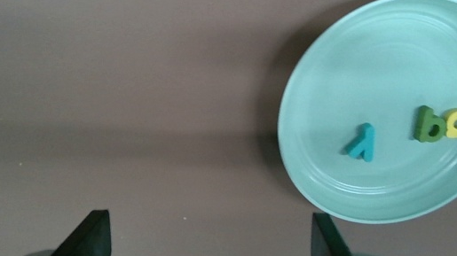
To grasp the blue plate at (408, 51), the jaws have to slide right.
The up/down offset of the blue plate from the tool axis, in the gripper's own frame, is 8 cm up.
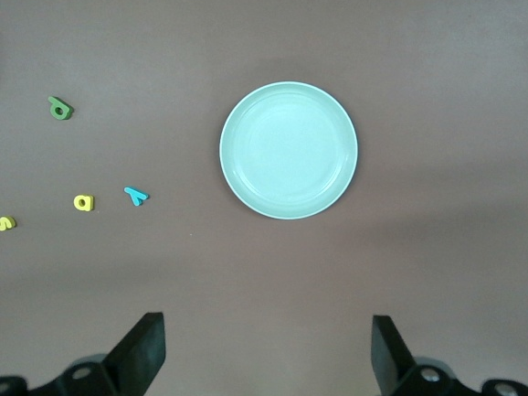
The up/down offset of the blue plate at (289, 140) from the tool axis, in the gripper's own frame, is 10 cm up.
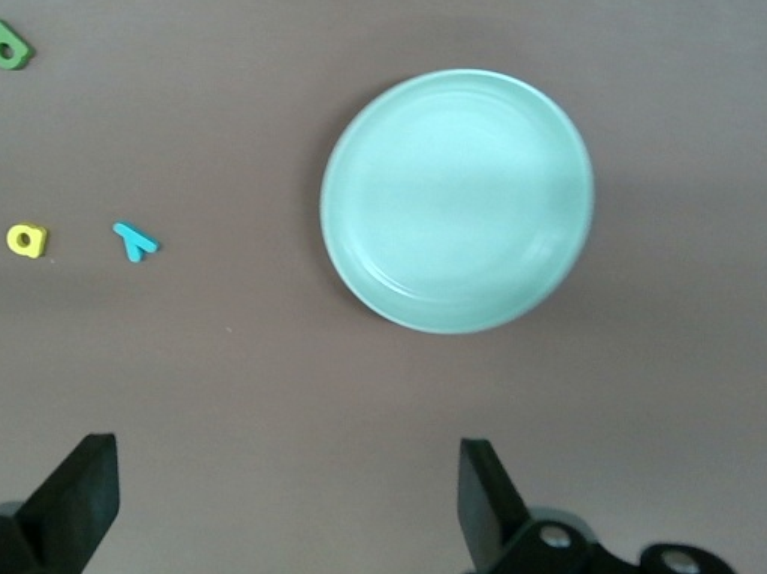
The up/down offset of the blue plate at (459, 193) from the tool axis, in the gripper's own frame, is 6 cm up.
